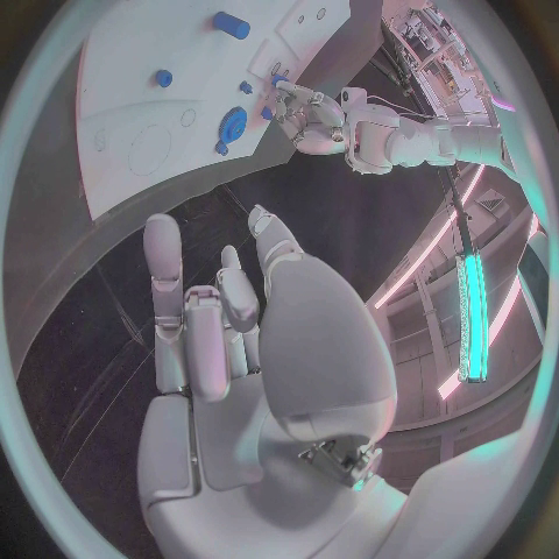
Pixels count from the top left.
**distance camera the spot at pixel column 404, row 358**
199.4 centimetres

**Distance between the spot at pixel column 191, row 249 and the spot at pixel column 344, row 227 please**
96.6 centimetres

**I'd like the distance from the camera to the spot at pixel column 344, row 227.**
100.9 centimetres

